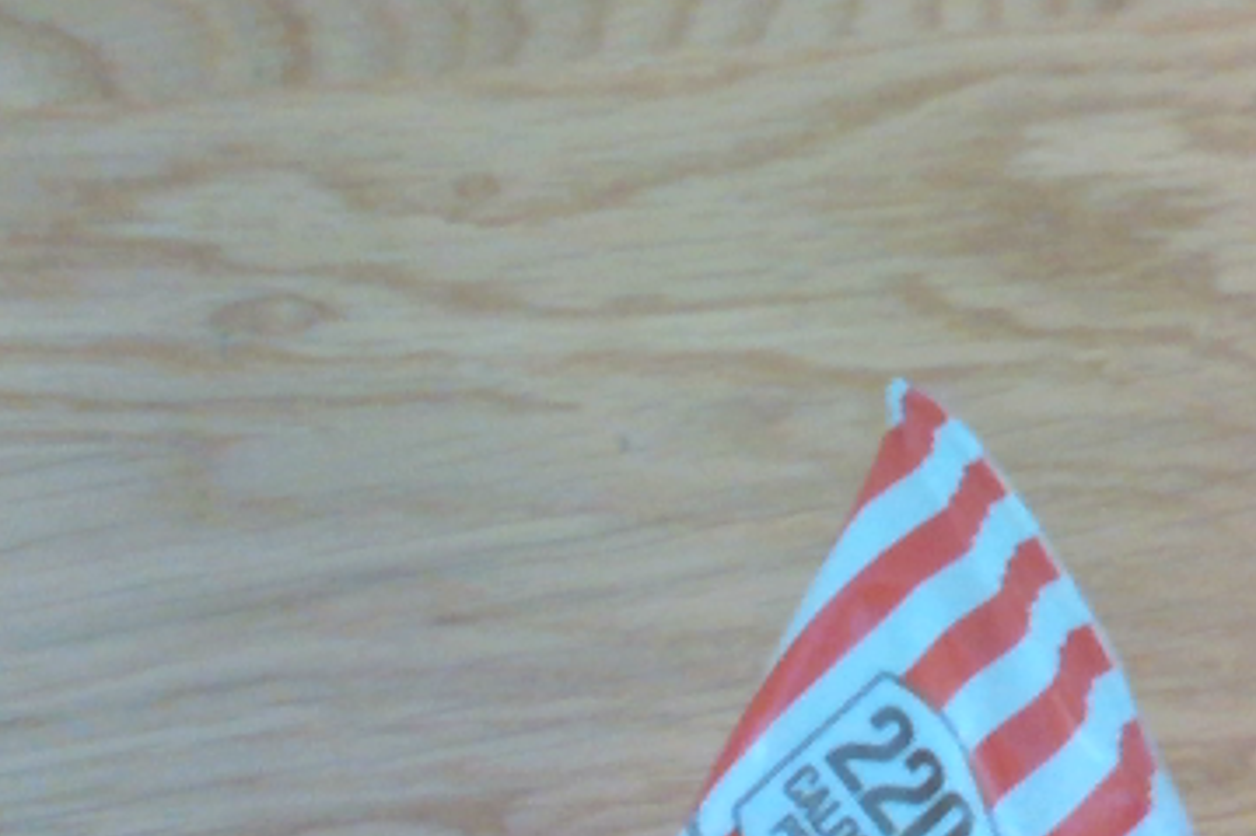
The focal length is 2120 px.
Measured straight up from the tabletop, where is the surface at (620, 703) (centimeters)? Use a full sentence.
The surface at (620, 703) is 0.0 centimetres above the tabletop.
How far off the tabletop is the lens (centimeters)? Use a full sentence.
The camera is 28.7 centimetres above the tabletop.
